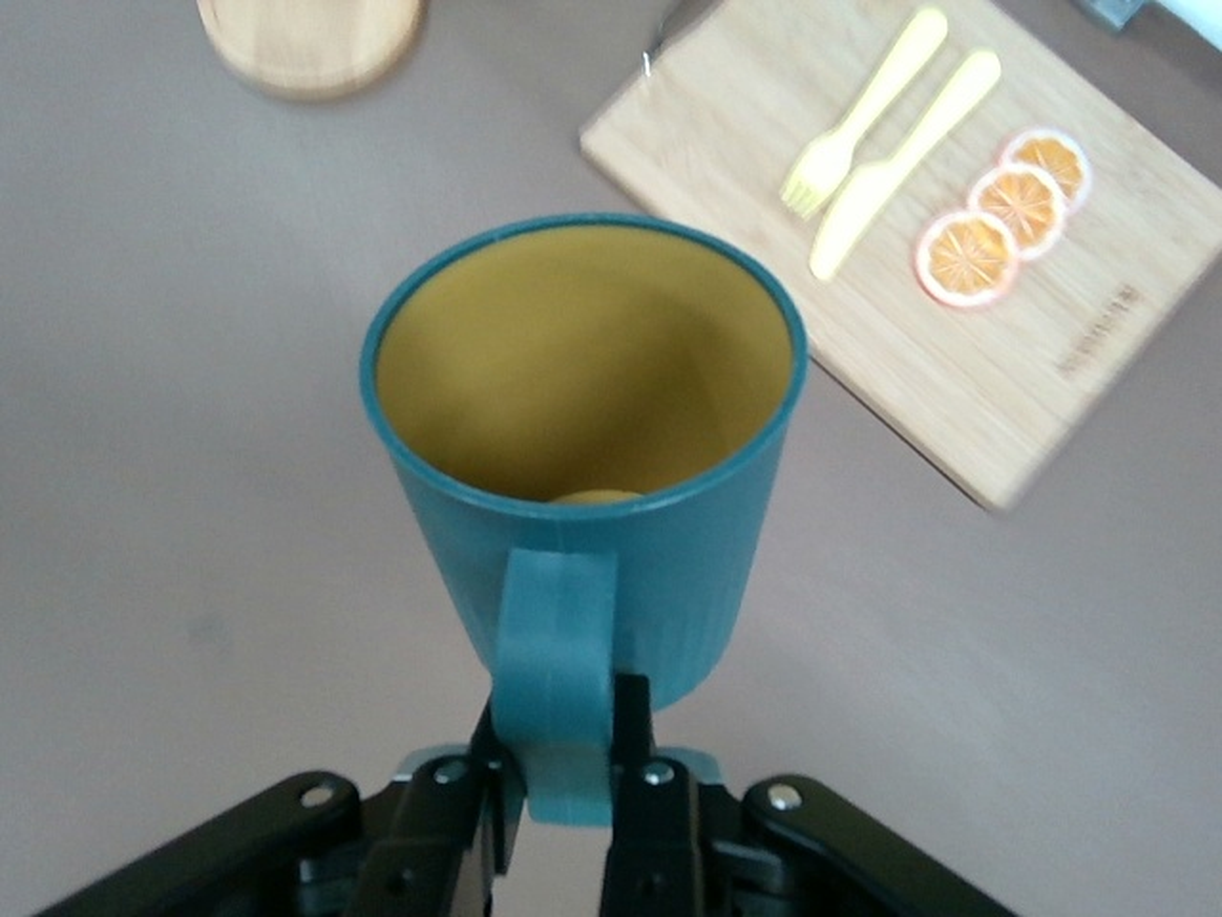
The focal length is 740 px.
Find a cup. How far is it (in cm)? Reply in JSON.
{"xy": [583, 377], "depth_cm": 18.8}
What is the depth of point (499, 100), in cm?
45.6
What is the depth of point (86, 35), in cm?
45.5
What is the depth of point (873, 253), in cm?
43.5
